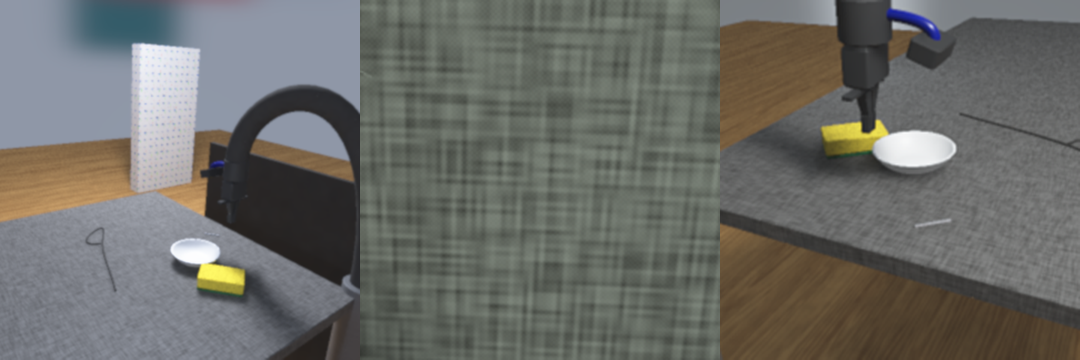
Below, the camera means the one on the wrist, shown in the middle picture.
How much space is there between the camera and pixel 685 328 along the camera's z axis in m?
0.22

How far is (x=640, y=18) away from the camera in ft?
0.64

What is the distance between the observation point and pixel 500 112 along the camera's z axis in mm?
201

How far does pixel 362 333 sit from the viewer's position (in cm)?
22.0

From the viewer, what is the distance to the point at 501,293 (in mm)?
217
